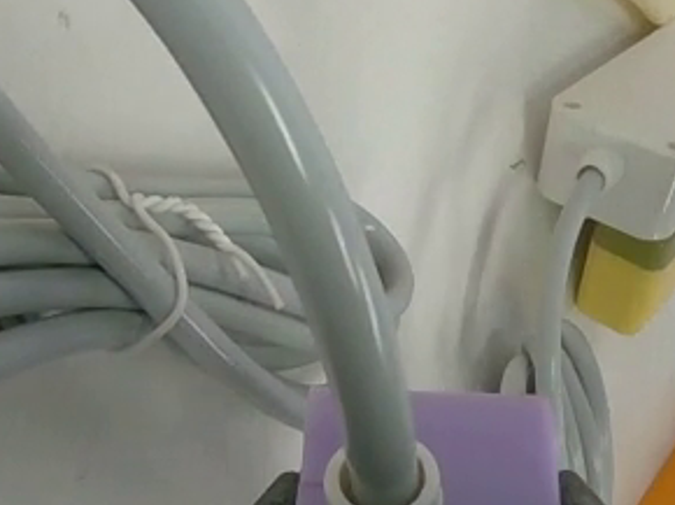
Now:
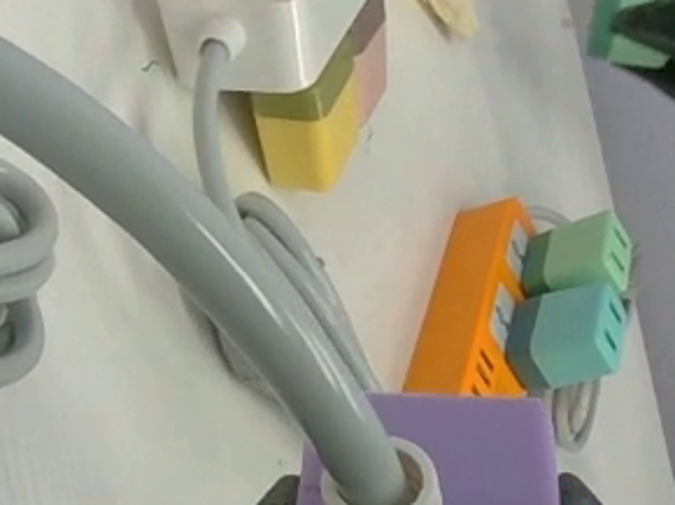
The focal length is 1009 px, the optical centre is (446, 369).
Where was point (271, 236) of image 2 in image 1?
[570, 366]
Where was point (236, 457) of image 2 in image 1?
out of view
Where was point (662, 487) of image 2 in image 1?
out of view
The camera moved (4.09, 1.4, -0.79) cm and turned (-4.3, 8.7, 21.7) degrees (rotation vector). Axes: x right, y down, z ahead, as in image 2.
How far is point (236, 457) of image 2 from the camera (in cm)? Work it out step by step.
Match in image 1: out of view, so can't triangulate
Estimated depth ≈ 32.0 cm
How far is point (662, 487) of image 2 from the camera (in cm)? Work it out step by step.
Match in image 1: out of view, so can't triangulate
Estimated depth ≈ 72.4 cm
